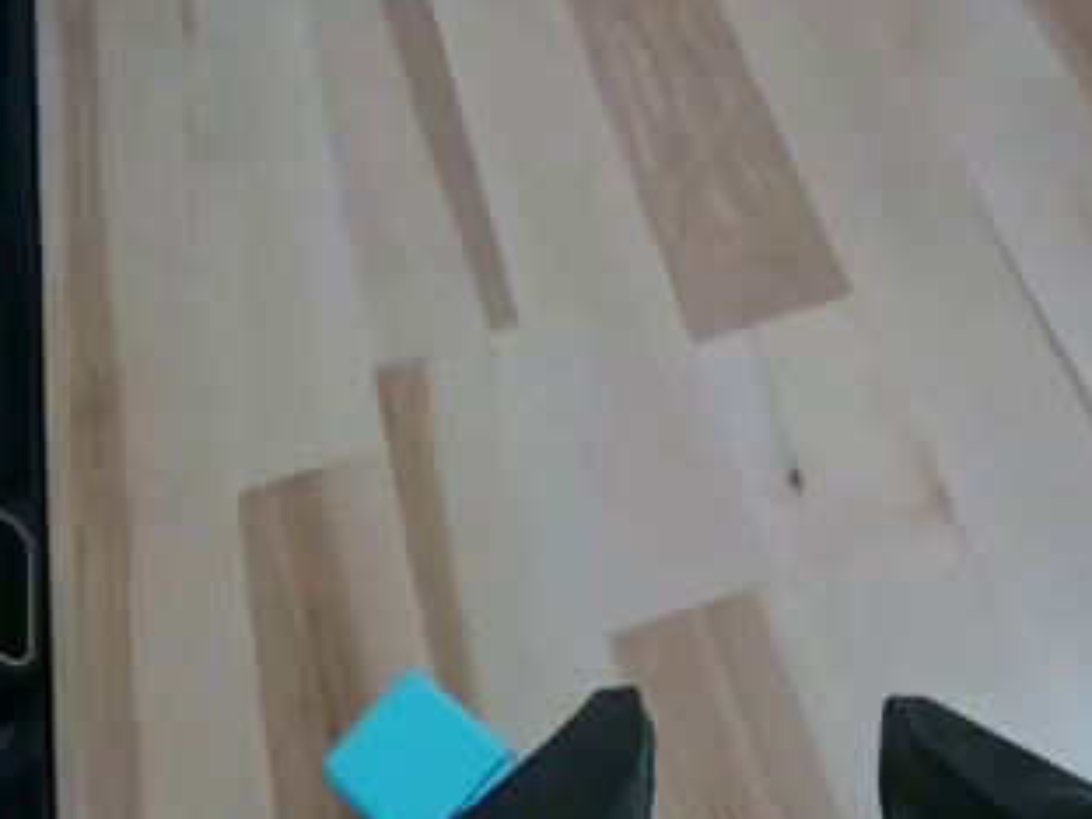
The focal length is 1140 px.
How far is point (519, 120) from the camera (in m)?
0.36
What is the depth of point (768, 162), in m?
0.34
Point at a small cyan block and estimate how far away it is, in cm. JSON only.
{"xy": [414, 761], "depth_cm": 23.6}
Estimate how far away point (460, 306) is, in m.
0.33
